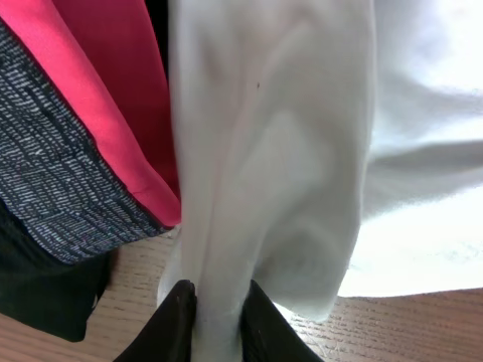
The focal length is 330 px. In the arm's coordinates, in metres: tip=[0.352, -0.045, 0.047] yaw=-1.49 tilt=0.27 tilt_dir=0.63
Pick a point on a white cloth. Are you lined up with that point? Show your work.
White cloth: at (278, 80)
Going straight down, the gripper lands at: (213, 296)
Offset right in the picture ≈ 0.017 m
Offset up in the picture ≈ 0.064 m
Picture right, in the arm's axes = (cos(yaw), sin(yaw)) = (cos(-1.49), sin(-1.49)) = (0.081, -0.997)
Picture up, in the arm's axes = (-sin(yaw), cos(yaw)) = (0.997, 0.081)
Move = offset right × picture right + offset up × picture up = 0.017 × (0.081, -0.997) + 0.064 × (0.997, 0.081) = (0.065, -0.012) m
New position = tip + move = (0.352, -0.045) + (0.065, -0.012) = (0.417, -0.057) m
Distance to move = √(0.065² + (-0.012)²) = 0.066 m
Lined up (within 0.02 m)? 0.066 ≥ 0.02, so no
